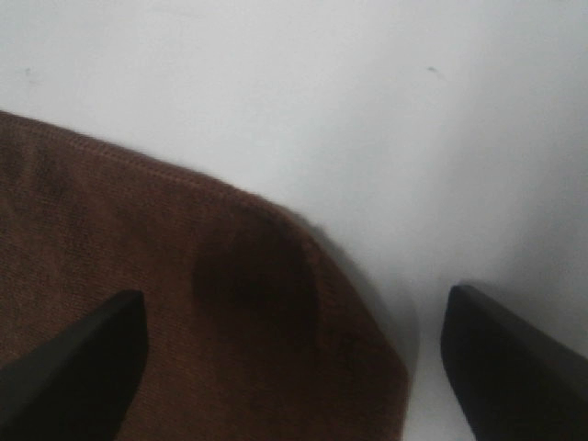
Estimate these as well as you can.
<question>Tell me the distance from the camera to the spot at 181,275.</question>
<answer>13.4 centimetres</answer>
<question>Check whether the distance from the camera to the spot at 187,345 is below 5.6 centimetres. Yes or no?</question>
<answer>no</answer>
<question>Let me know the depth of the spot at 114,378.</question>
<answer>10.1 centimetres</answer>
<question>How far off is the spot at 565,240 from whoever took this picture?</question>
<answer>10.4 centimetres</answer>
